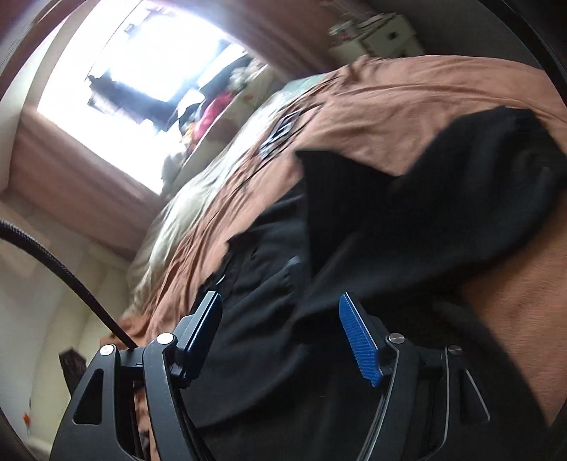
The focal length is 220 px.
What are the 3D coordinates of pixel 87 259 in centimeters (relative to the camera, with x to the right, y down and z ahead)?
(-144.4, 13.2, 123.0)

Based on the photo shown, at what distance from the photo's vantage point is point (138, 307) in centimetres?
100.5

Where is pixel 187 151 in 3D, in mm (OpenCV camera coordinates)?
(-699, -674, 1506)

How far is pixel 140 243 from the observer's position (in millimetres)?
1426

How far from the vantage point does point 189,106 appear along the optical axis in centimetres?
153.7

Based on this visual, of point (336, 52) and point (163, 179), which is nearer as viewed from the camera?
point (336, 52)

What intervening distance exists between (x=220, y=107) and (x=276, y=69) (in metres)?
0.496

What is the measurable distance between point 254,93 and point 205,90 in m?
0.421

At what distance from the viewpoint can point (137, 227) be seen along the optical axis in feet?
4.518

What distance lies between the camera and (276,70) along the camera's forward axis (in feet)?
3.866

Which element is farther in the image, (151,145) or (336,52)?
(151,145)

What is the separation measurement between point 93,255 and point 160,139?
107.0 cm

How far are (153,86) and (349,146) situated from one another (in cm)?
182.6

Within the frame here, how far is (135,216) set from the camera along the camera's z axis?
4.404ft

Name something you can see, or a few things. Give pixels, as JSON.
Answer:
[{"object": "sweater", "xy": [354, 231]}]

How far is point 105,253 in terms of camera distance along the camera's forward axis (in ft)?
4.403

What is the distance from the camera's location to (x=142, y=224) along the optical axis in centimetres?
138.8
